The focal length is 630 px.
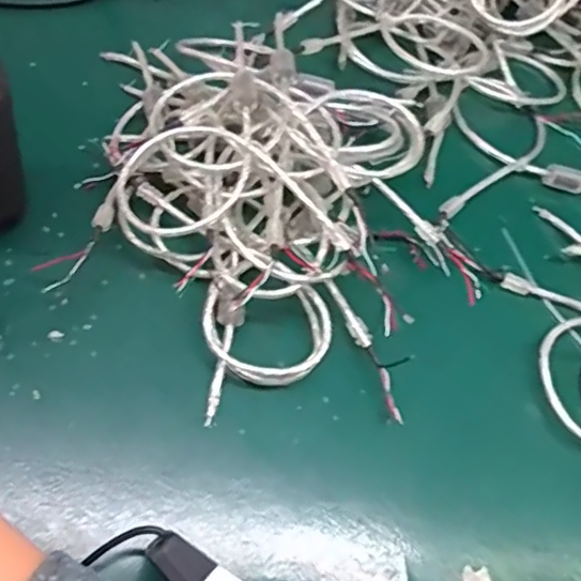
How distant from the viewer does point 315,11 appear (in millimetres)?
541

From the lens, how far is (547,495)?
40.7cm

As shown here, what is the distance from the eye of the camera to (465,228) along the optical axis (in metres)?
0.46

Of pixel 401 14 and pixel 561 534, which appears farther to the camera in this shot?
pixel 401 14

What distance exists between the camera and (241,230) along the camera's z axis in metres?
0.40

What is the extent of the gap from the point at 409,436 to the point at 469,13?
36.5 centimetres

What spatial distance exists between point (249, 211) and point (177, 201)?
0.05m

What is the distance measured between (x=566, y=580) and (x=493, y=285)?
0.17 metres

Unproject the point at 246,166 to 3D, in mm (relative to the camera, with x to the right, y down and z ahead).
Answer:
(-28, -76, 381)

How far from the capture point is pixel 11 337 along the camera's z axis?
34.2 cm

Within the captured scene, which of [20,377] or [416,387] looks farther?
[416,387]

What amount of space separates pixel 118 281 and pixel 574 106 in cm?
39.2

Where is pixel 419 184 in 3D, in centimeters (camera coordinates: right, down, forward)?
(8.7, -7.7, 47.2)

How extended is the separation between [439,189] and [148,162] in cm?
21.2

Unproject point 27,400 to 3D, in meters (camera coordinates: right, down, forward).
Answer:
(-0.146, 0.061, 0.332)

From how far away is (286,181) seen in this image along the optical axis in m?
0.39

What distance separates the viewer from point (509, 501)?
1.332 ft

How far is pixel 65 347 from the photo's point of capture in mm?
351

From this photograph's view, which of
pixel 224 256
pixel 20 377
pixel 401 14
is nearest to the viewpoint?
pixel 20 377

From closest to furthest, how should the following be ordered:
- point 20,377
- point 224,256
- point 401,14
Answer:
point 20,377 < point 224,256 < point 401,14

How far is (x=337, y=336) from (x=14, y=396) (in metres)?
0.19

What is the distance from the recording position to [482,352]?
0.42 m

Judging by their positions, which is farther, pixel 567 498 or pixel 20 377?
pixel 567 498
